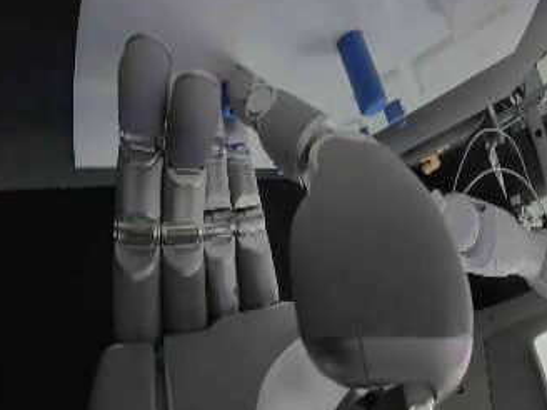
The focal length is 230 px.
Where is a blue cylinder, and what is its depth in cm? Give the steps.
Pixel: (354, 52)
Edges: (348, 34), (376, 112)
Size in the image = √((376 − 348)² + (112 − 34)²) = 83 px
Real size ≈ 3.9 cm
Depth = focal length × real size ÷ size in the image = 230 × 3.9 ÷ 83 = 10.8 cm
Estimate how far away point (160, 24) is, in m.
0.08
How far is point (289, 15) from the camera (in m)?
0.10
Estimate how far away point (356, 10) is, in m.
0.11
